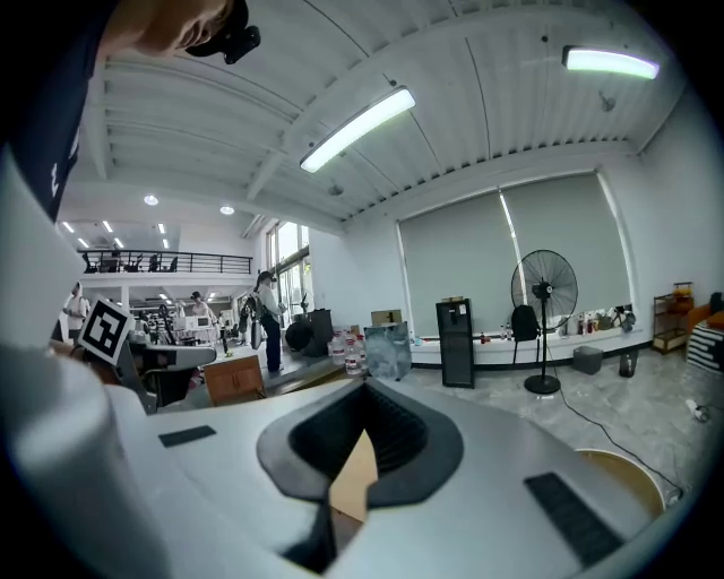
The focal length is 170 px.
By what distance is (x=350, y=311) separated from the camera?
11.744 ft

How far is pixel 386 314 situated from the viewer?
9.689 feet

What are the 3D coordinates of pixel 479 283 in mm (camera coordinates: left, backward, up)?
(-1708, -2295, 162)

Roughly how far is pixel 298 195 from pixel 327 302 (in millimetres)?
2393

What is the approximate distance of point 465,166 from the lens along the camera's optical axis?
2.02 m

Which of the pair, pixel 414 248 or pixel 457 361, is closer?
pixel 457 361

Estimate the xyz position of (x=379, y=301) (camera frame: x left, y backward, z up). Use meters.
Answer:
(-0.268, -3.146, -0.137)

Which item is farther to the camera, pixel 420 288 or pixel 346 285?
pixel 346 285

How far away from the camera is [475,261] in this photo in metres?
2.31

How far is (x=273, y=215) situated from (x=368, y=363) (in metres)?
2.79

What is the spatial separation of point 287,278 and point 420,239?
4.60 metres

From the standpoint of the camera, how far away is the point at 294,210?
256.6cm

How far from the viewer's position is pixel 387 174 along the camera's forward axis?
2.19 m

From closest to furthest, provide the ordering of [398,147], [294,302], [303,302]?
[398,147]
[303,302]
[294,302]

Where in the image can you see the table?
[356,485]

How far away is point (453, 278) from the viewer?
252.1 cm

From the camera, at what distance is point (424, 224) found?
108.83 inches

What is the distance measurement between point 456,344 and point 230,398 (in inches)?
111.53
